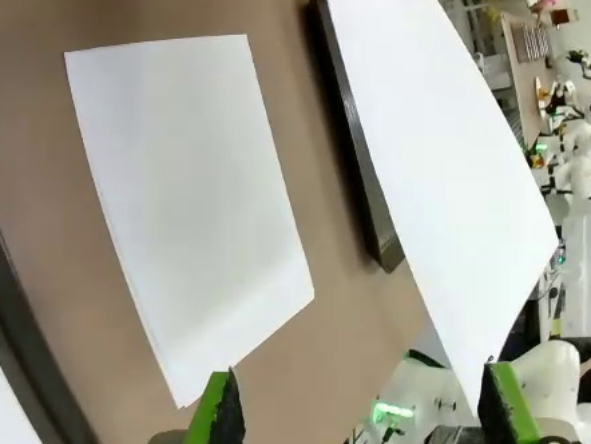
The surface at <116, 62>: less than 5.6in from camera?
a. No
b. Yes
a. No
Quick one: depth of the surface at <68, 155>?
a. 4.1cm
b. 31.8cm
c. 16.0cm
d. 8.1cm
b. 31.8cm
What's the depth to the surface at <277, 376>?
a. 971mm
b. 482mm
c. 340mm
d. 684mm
b. 482mm
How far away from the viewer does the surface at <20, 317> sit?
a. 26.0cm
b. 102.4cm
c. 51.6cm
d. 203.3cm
a. 26.0cm
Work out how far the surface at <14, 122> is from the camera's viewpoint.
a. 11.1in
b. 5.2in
a. 11.1in
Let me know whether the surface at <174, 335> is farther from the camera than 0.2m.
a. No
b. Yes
b. Yes
